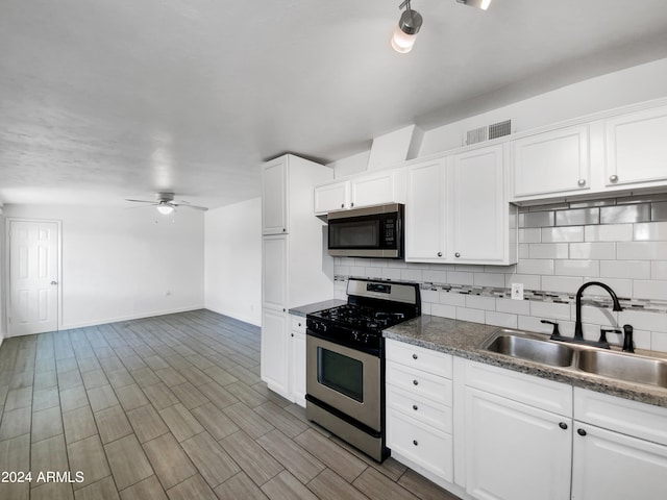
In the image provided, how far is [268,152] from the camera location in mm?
2951

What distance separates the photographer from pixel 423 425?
183 cm

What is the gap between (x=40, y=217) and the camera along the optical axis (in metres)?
5.33

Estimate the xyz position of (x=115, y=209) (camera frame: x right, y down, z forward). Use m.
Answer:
(-4.69, -0.86, 6.02)

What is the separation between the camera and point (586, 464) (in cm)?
130

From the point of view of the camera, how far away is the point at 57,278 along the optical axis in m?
5.51

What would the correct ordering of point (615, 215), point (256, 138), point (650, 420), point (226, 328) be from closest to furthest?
point (650, 420)
point (615, 215)
point (256, 138)
point (226, 328)

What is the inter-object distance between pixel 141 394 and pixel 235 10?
3604mm

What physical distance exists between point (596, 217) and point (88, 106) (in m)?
3.47

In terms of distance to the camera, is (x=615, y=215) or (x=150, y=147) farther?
(x=150, y=147)

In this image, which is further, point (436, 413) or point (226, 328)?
point (226, 328)

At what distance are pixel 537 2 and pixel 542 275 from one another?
1.55m

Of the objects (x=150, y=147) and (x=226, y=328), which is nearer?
(x=150, y=147)

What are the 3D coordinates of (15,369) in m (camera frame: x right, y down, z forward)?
(-4.20, 1.58, 3.70)

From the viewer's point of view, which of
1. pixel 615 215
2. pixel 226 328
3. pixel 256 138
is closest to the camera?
pixel 615 215

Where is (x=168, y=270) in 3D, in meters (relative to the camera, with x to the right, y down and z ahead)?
(-3.95, 0.49, 6.70)

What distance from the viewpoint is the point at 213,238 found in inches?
272

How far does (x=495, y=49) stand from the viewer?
1476 millimetres

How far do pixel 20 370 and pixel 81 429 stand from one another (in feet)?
7.40

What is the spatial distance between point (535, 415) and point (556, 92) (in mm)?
2005

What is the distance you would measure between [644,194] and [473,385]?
147 cm

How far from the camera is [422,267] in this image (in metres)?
2.51

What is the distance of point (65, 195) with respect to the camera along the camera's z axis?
4.60 metres
